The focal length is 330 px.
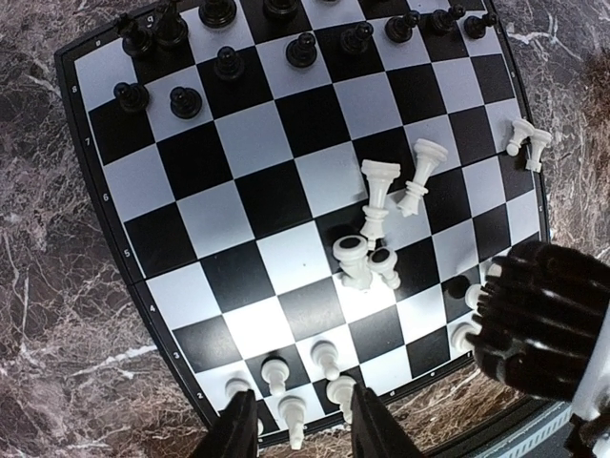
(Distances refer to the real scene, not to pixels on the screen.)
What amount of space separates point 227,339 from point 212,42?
0.522ft

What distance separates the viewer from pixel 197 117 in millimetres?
151

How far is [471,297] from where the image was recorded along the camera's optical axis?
17.8 cm

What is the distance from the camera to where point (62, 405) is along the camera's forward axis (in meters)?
0.18

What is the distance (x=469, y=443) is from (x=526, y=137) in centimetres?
28.5

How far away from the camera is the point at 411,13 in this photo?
0.438ft

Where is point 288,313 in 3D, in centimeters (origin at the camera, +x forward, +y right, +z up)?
(17.5, -0.4, -4.5)

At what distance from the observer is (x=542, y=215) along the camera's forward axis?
0.19 meters

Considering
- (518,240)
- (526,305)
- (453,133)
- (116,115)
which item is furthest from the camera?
(518,240)

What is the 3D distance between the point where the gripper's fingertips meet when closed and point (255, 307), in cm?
8.4

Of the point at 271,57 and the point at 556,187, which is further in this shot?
the point at 556,187

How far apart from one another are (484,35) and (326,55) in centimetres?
11.3

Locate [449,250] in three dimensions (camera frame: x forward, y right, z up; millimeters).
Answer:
(183, 92, -12)

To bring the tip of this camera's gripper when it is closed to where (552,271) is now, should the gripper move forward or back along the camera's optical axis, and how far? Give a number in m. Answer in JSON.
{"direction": "back", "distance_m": 0.039}

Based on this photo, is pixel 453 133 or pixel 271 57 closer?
pixel 271 57

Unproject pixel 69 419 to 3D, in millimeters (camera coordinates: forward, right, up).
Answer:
(187, -181, -151)

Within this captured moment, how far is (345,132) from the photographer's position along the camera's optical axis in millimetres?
162

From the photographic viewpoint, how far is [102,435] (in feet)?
0.63

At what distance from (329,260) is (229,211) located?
58 millimetres

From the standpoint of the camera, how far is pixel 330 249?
6.77 inches

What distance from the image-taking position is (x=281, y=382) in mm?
165

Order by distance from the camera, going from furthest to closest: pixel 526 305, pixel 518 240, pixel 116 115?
pixel 518 240
pixel 116 115
pixel 526 305

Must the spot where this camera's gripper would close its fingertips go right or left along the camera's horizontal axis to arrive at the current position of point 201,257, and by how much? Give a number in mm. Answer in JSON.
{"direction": "left", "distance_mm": 51}

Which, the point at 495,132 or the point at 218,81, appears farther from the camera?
the point at 495,132

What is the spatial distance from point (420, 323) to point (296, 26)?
18.7 centimetres

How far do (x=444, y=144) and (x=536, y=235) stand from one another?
0.11 meters

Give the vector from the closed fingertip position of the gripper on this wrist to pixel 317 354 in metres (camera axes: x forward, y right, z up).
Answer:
(0.084, 0.010, -0.016)
